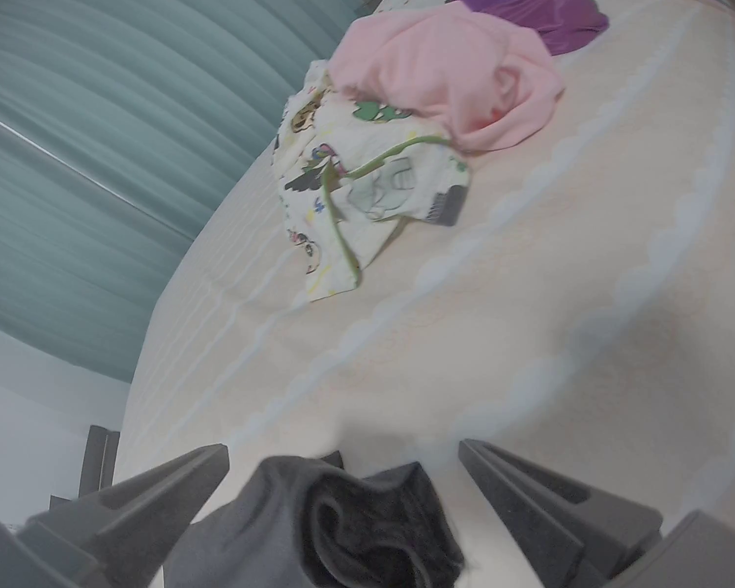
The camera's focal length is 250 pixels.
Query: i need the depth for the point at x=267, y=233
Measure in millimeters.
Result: ~341 millimeters.
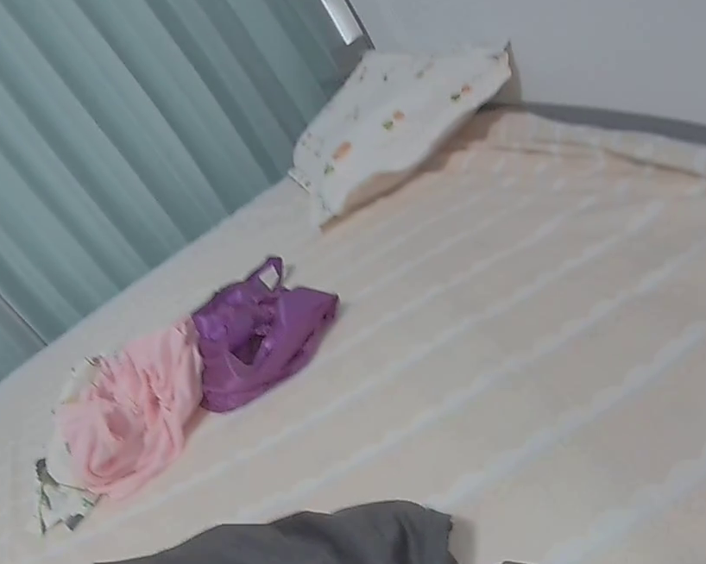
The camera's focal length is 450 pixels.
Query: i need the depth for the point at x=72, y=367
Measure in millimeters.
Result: ~960 millimeters.
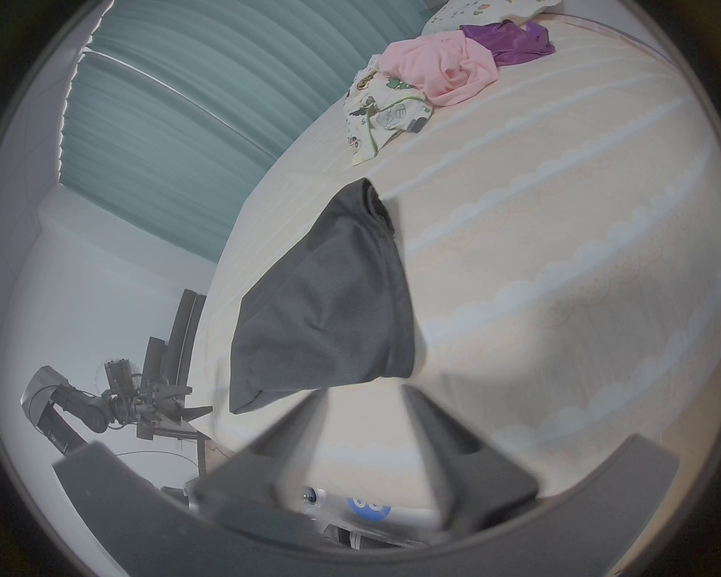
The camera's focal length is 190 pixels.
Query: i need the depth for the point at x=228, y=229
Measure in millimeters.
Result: ~1813 millimeters.
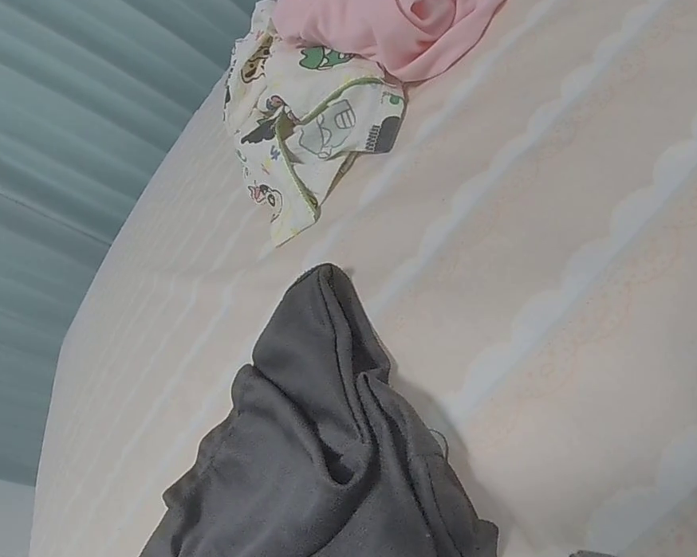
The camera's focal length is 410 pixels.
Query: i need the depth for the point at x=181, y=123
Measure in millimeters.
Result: ~1462 millimeters.
